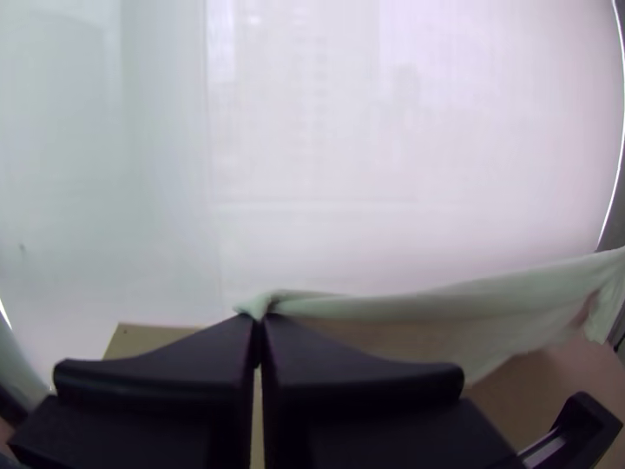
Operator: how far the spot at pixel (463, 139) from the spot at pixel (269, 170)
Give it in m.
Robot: Best guess: 0.335 m.
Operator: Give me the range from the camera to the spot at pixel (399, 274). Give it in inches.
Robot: About 21.5 in.
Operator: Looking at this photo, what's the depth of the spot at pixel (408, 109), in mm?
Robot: Roughly 415 mm from the viewpoint.
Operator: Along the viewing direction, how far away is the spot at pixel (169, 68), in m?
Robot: The camera is 0.326 m from the spot at pixel (169, 68).
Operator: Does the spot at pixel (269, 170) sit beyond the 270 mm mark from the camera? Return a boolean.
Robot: True
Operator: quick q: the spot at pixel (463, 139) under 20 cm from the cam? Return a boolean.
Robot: False
